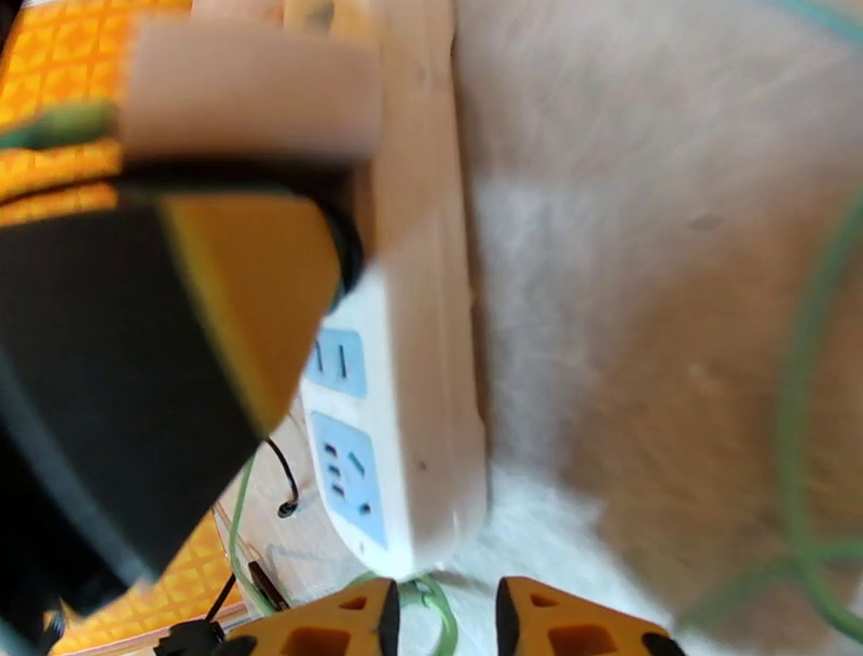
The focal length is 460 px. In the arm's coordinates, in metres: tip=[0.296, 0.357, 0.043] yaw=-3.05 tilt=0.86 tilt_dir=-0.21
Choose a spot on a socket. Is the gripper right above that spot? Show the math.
Socket: pixel (411, 410)
Where the gripper would land: (540, 524)
Error right in the image ≈ -0.020 m
Error up in the image ≈ 0.033 m
Image right, in the arm's axes = (cos(yaw), sin(yaw)) = (cos(-3.05), sin(-3.05)) = (-0.996, -0.091)
Image up, in the arm's axes = (-sin(yaw), cos(yaw)) = (0.091, -0.996)
Move = error right · image right + error up · image up = -0.020 · (-0.996, -0.091) + 0.033 · (0.091, -0.996) = (0.023, -0.031) m
Target = tip + move = (0.296, 0.357) + (0.023, -0.031) = (0.319, 0.326) m
Length of the move = √(0.023² + (-0.031)²) = 0.039 m
Lined up (within 0.02 m)? 0.039 ≥ 0.02, so no
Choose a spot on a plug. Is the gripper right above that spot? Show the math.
Plug: pixel (247, 96)
Where the gripper would land: (540, 524)
Error right in the image ≈ -0.016 m
Error up in the image ≈ 0.096 m
Image right, in the arm's axes = (cos(yaw), sin(yaw)) = (cos(-3.05), sin(-3.05)) = (-0.996, -0.091)
Image up, in the arm's axes = (-sin(yaw), cos(yaw)) = (0.091, -0.996)
Move = error right · image right + error up · image up = -0.016 · (-0.996, -0.091) + 0.096 · (0.091, -0.996) = (0.025, -0.094) m
Target = tip + move = (0.296, 0.357) + (0.025, -0.094) = (0.321, 0.263) m
Length of the move = √(0.025² + (-0.094)²) = 0.097 m
Lined up (within 0.02 m)? 0.097 ≥ 0.02, so no
